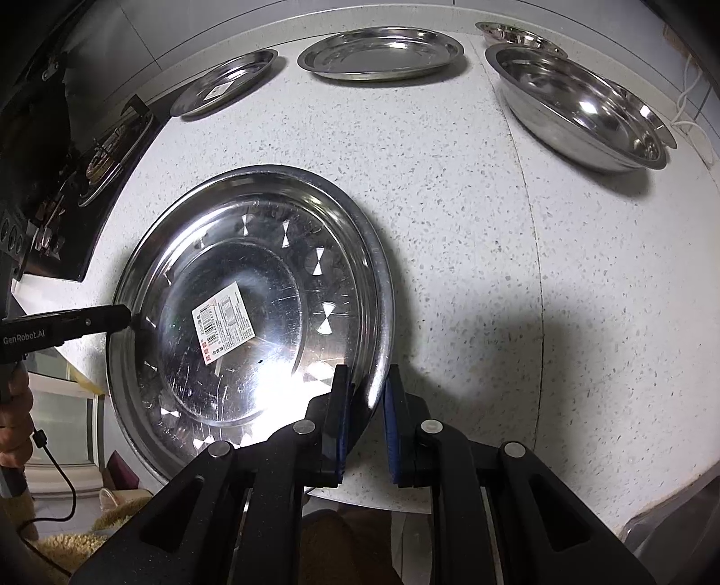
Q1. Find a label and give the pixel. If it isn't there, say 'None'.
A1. (215, 93)

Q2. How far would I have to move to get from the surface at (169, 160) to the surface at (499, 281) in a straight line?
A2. ~336 mm.

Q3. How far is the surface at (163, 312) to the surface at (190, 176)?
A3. ~134 mm.

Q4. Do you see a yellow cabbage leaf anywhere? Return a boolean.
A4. False

